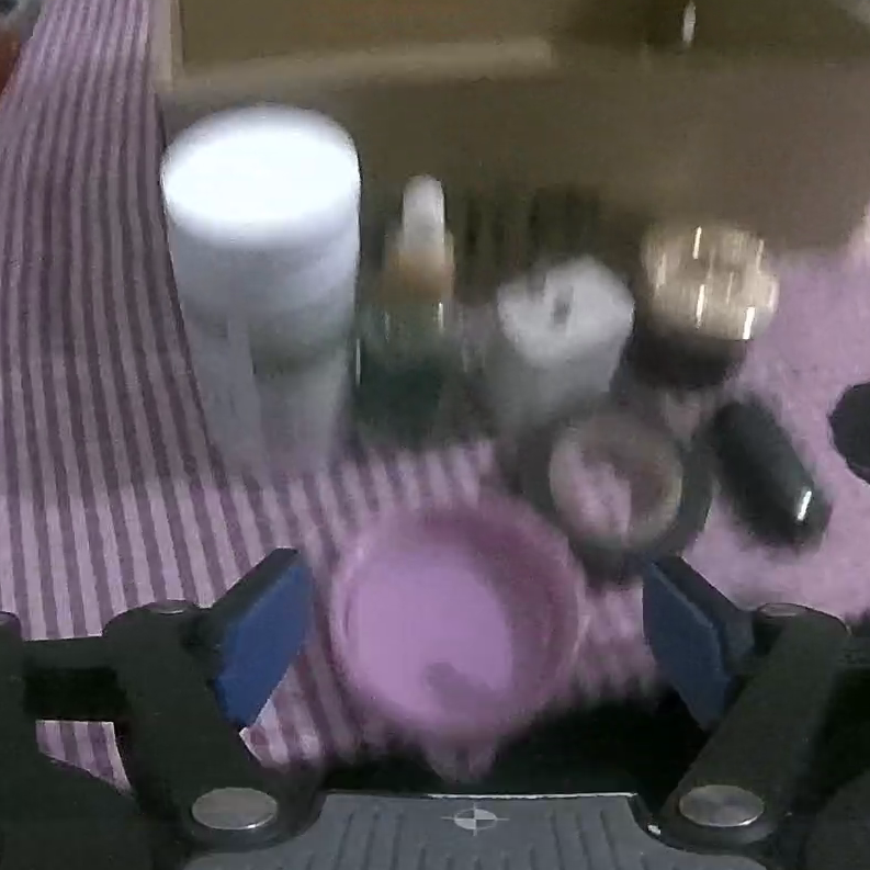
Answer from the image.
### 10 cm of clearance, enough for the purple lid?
Yep

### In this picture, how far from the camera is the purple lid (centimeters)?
23.2

